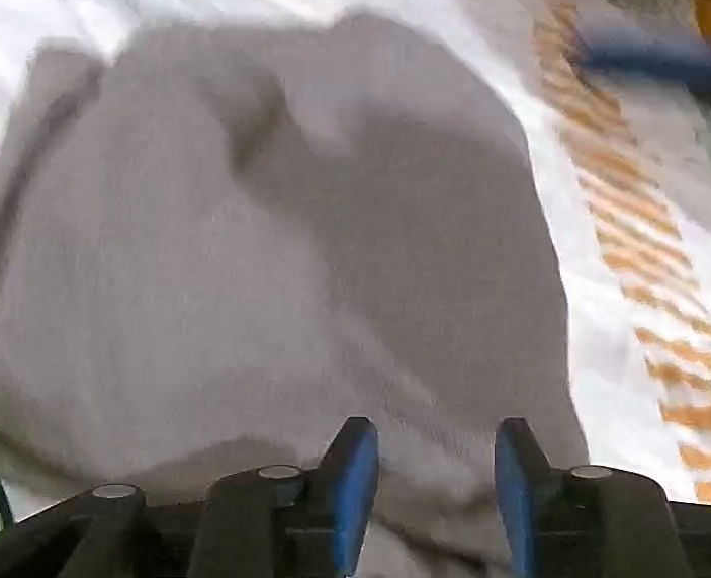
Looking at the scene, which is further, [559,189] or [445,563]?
[559,189]

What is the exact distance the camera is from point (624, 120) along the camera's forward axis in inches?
25.61

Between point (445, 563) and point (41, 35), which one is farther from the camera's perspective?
point (41, 35)

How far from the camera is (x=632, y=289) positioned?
42.8 cm

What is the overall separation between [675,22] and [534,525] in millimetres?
1168

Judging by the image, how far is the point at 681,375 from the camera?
382mm

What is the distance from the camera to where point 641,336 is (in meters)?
0.39

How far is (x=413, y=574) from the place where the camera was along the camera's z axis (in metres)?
0.22

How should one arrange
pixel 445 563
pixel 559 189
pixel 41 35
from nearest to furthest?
pixel 445 563 < pixel 41 35 < pixel 559 189

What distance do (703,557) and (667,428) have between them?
275 millimetres

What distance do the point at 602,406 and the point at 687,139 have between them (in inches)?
19.01

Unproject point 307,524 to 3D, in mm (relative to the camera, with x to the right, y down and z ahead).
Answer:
(-7, 30, 94)

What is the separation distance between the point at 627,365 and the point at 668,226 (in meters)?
0.21

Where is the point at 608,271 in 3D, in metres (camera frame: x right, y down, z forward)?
(0.150, -0.010, 0.431)

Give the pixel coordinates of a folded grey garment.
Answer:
[244, 238]

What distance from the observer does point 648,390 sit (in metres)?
0.35

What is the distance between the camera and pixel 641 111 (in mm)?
696

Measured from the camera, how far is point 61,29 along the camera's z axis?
0.34m
